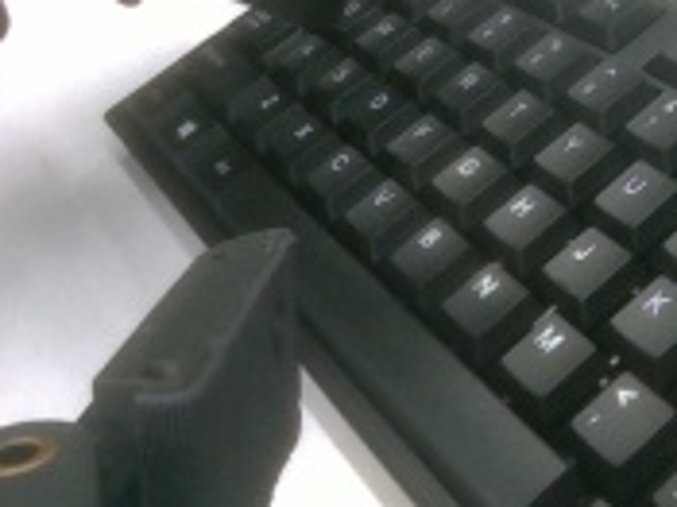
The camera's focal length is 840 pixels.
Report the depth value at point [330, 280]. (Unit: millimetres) 188 millimetres
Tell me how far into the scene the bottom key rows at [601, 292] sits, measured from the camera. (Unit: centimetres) 15.8 centimetres
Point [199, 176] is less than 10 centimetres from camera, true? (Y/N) N
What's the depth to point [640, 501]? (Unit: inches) 5.3 inches
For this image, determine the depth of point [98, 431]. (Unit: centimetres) 7.0 centimetres
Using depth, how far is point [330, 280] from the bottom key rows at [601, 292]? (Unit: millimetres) 60 millimetres
